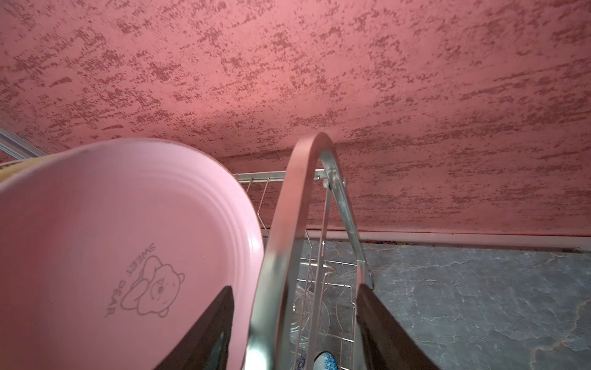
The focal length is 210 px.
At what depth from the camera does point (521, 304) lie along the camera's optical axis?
1.116ft

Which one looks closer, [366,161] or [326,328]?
[366,161]

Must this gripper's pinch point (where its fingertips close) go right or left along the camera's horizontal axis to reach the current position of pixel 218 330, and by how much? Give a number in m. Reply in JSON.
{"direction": "left", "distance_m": 0.026}

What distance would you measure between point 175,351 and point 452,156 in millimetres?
363

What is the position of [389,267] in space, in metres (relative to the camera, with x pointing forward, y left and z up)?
(0.438, -0.207, -0.172)

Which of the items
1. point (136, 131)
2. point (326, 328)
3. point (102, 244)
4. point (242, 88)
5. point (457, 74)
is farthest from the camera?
point (326, 328)

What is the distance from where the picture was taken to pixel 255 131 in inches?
12.91

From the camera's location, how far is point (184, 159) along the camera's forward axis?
0.515ft

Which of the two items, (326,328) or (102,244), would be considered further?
(326,328)

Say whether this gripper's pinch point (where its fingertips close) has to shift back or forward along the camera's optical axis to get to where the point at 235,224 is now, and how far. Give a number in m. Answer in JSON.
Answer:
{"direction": "forward", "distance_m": 0.075}

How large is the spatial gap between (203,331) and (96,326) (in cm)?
11.3

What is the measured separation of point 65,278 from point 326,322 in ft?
1.38

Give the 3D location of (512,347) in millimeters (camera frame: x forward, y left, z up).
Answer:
(316, -337, -238)

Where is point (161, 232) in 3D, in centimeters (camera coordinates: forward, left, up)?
(15.7, 9.9, -3.7)

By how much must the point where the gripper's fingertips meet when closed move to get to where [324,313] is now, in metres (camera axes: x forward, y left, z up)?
(0.335, -0.069, -0.208)

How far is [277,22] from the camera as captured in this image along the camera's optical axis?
210 millimetres

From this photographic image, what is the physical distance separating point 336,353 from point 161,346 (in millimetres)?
353

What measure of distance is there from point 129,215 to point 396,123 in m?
0.30

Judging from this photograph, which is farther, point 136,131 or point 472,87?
point 136,131

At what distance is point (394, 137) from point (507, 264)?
330mm

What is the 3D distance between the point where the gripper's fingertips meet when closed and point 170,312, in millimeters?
115

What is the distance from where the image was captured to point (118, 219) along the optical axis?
141 millimetres

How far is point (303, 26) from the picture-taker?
208 millimetres

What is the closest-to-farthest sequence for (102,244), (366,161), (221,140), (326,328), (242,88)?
(102,244)
(242,88)
(366,161)
(221,140)
(326,328)

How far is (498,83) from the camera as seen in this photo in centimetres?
21.7

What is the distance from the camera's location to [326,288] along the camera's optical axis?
1.496 feet

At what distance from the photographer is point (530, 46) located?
7.49 inches
